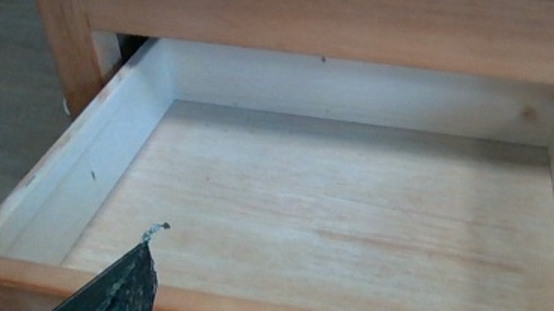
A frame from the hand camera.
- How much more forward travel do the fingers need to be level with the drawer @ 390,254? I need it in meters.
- 0.237 meters
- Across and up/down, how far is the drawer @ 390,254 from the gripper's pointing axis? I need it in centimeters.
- 2.4 centimeters right; 21.4 centimeters down
